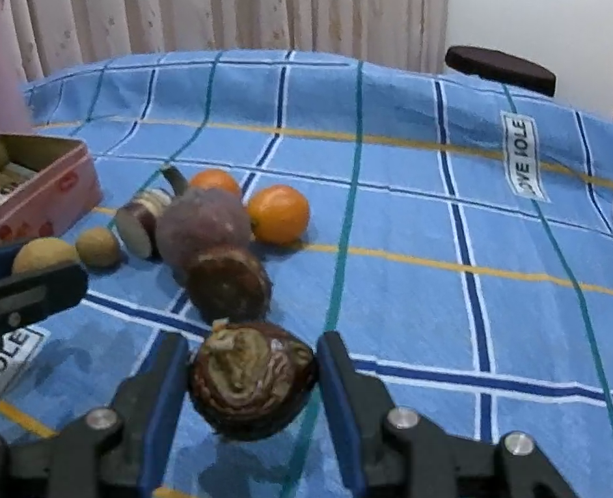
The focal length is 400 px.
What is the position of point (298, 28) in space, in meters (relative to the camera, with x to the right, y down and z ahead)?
(-0.007, -0.853, 1.379)

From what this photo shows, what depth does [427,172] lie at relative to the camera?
0.318m

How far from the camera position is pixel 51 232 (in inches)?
9.02

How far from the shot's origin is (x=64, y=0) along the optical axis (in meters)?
0.763

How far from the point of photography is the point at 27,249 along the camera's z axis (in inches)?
5.16

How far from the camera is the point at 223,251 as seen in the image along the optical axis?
178mm

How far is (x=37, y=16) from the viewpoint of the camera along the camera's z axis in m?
0.749

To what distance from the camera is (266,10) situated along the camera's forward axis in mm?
1244

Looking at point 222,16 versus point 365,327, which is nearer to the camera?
point 365,327

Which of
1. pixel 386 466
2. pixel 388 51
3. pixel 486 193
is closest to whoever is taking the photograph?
pixel 386 466

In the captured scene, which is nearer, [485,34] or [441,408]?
[441,408]

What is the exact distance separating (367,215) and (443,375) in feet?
0.420

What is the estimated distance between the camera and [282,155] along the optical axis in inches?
13.11

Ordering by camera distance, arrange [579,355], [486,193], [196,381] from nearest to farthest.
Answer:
[196,381]
[579,355]
[486,193]

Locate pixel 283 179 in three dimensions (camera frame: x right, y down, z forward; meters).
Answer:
(-0.017, -0.053, 0.299)

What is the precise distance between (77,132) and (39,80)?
0.654 ft

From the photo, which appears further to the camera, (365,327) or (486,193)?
(486,193)

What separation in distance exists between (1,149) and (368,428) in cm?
39.3

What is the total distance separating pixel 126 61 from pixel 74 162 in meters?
0.260

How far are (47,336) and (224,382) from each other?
0.418 feet

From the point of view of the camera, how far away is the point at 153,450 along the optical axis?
2.72 inches

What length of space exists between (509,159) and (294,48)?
52.94 inches

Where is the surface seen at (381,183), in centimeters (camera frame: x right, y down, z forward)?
(5.8, -4.9, 29.9)
